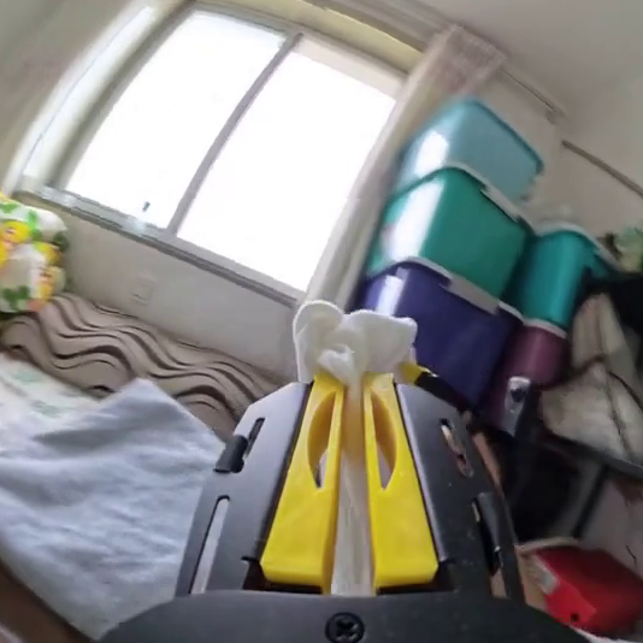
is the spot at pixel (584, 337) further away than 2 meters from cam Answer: nope
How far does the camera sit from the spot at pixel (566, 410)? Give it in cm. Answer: 76.2
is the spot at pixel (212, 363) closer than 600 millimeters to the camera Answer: nope
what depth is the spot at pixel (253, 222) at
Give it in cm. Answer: 172.4
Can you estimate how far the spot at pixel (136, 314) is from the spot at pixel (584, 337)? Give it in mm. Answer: 1698
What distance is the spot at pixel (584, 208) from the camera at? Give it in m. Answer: 1.541
